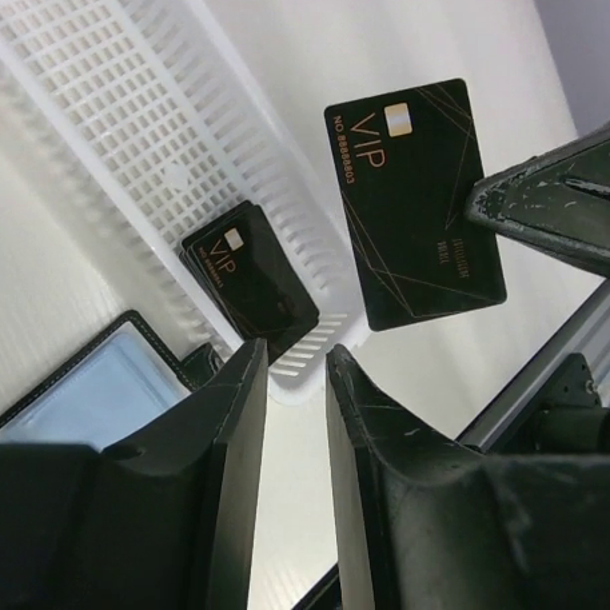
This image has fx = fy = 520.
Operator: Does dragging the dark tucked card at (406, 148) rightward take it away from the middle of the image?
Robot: Yes
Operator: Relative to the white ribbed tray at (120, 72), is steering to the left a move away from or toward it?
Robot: Toward
